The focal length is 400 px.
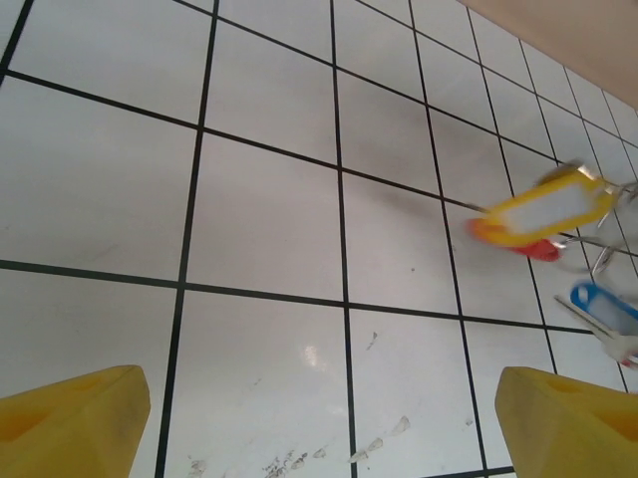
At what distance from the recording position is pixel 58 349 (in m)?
0.168

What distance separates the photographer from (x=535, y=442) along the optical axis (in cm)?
7.9

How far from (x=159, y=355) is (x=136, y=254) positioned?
0.169 ft

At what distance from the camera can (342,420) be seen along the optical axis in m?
0.218

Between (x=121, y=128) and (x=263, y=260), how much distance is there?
108 mm

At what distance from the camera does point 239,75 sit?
0.272 meters

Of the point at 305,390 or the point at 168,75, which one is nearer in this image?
the point at 305,390

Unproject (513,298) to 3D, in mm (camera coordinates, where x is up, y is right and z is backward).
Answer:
(-48, 164, -328)

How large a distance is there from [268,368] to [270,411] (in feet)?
0.069

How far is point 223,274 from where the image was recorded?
0.707 ft

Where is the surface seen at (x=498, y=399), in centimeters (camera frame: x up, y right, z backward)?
(-3.8, 4.4, -9.5)

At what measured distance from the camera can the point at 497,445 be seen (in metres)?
0.263

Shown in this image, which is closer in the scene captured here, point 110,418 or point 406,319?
point 110,418

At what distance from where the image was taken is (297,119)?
0.283 meters

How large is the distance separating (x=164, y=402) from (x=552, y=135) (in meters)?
0.503

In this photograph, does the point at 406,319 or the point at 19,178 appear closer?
the point at 19,178

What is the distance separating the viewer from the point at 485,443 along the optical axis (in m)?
0.259

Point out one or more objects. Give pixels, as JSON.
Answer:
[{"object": "blue tag", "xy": [598, 304]}]
